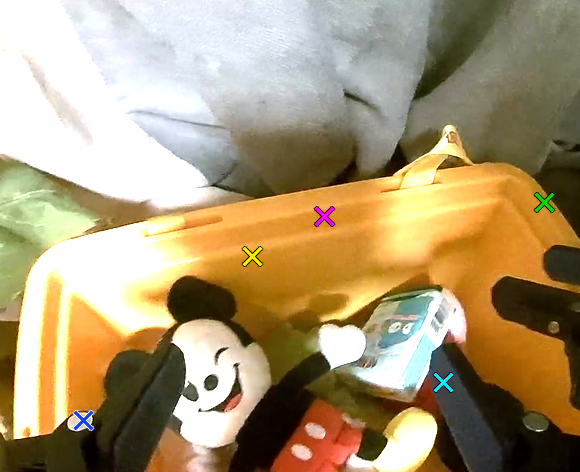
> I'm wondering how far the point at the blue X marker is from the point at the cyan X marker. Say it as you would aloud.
Ninety-eight millimetres.
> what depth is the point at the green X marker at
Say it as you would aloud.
One hundred eighty-three millimetres.
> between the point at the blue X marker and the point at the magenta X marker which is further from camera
The point at the magenta X marker.
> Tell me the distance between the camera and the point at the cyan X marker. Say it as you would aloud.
Ninety-five millimetres.
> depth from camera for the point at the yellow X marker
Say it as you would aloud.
One hundred eighty-six millimetres.
